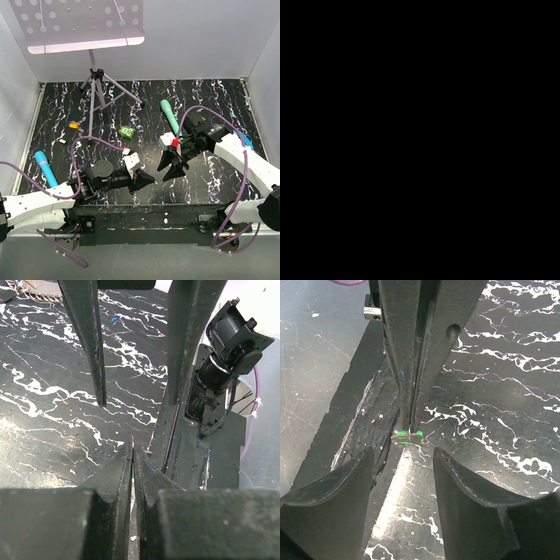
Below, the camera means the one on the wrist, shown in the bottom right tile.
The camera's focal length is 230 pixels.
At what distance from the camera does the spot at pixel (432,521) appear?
31.5cm
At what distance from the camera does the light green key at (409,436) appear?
17.6cm
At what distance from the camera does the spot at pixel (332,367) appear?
40.9cm
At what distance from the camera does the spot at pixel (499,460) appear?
33.1cm
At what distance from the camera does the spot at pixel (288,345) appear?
43.9cm
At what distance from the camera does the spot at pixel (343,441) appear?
36.4cm
